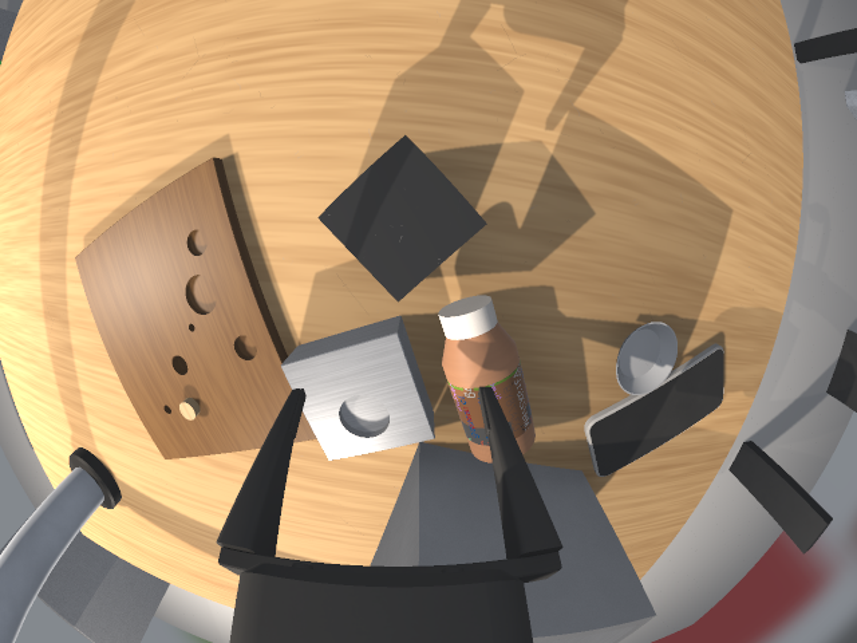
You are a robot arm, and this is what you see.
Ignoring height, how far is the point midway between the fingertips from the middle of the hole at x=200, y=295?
136 mm
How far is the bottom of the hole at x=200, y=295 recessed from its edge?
4 mm
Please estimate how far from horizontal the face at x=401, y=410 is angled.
0°
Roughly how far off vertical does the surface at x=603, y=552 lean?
0°
